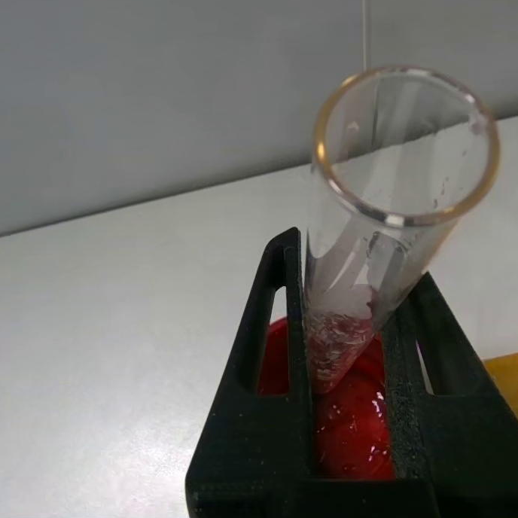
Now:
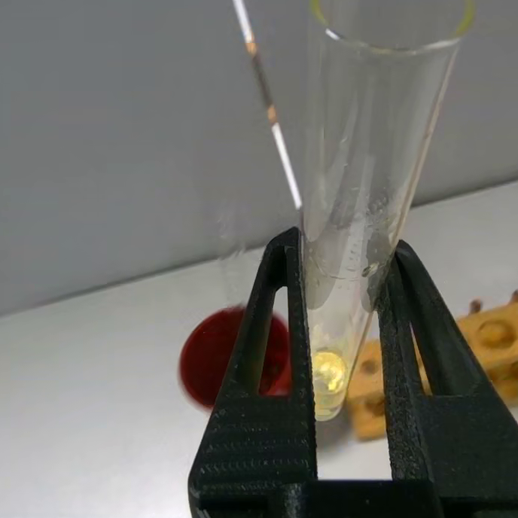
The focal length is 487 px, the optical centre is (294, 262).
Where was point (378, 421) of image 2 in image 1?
hidden
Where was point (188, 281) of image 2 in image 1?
[190, 216]
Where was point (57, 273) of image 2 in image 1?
out of view
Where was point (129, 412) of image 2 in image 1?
[120, 424]
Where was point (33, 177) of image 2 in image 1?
out of view
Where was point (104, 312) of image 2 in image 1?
[66, 260]
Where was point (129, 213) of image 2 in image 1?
[95, 116]
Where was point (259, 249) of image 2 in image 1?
[294, 168]
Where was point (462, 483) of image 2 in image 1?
on the gripper
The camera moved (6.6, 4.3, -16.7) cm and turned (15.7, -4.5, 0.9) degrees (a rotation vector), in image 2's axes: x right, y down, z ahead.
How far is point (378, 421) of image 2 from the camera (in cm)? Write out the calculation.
Match in image 1: hidden, so can't triangulate
Depth by eye ≈ 36.5 cm
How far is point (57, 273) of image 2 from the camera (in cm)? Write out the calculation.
Match in image 1: out of view, so can't triangulate
Depth by eye ≈ 50.7 cm
